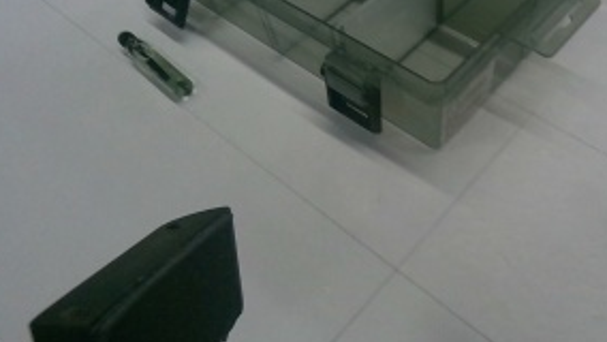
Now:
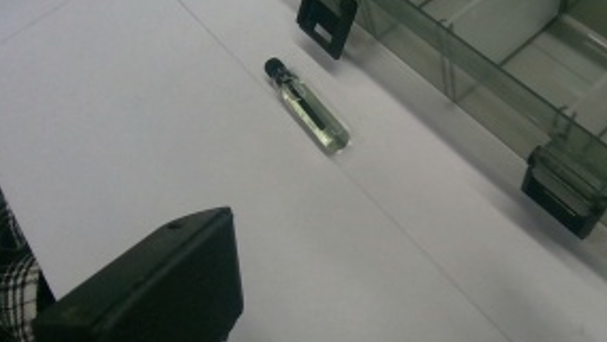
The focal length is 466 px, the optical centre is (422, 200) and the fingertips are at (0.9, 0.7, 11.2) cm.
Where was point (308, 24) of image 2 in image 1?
[157, 4]
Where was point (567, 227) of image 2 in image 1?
[364, 127]
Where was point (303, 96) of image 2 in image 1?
[152, 57]
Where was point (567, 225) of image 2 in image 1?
[363, 125]
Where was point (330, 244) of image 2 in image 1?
[177, 166]
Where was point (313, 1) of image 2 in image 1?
out of view
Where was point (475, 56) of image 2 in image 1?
out of view
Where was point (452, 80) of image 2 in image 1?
[273, 34]
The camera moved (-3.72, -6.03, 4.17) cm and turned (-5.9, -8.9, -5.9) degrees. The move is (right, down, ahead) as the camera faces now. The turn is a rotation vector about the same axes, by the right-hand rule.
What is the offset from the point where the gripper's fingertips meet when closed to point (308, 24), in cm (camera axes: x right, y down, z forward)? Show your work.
Match in image 1: (157, 4)
Lens distortion: small
Without the rotation = (157, 4) rotated by (5.9, 8.9, 5.9) degrees = (258, -62)
Shift in y = -62 - 24 = -86 px
Pixels from centre = -62 - 200 = -262 px
Depth = (focal length * move down - pixels from centre * move ahead) / shift = (466 * (-6.03) - (-262) * 4.17) / (-86) = (-2809.98 - (-1092.54)) / (-86) = -1717.44 / (-86) = 20.0 cm
Right of the camera = (x - centre x) * depth / focal length = (308 - 422) * 20.0 / 466 = -4.9 cm
Down from the camera = (y - centre y) * depth / focal length = (24 - 200) * 20.0 / 466 = -7.6 cm
From the fingertips = (right, down, depth) - fingertips = (-4.9, -7.6, 20.0) - (0.9, 0.7, 11.2) = (-5.8, -8.3, 8.8) cm
Would closing now pinch that exact spot? no
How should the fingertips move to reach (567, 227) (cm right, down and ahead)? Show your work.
Match in image 1: (364, 127)
Lens distortion: small
Without the rotation = (364, 127) rotated by (5.9, 8.9, 5.9) degrees = (447, 75)
Shift in y = 75 - 227 = -152 px
Pixels from centre = 75 - 200 = -125 px
Depth = (focal length * move down - pixels from centre * move ahead) / shift = (466 * (-6.03) - (-125) * 4.17) / (-152) = (-2809.98 - (-521.25)) / (-152) = -2288.73 / (-152) = 15.1 cm
Right of the camera = (x - centre x) * depth / focal length = (567 - 422) * 15.1 / 466 = 4.7 cm
Down from the camera = (y - centre y) * depth / focal length = (227 - 200) * 15.1 / 466 = 0.9 cm
From the fingertips = (right, down, depth) - fingertips = (4.7, 0.9, 15.1) - (0.9, 0.7, 11.2) = (3.8, 0.2, 3.9) cm
Would closing now pinch that exact spot? no
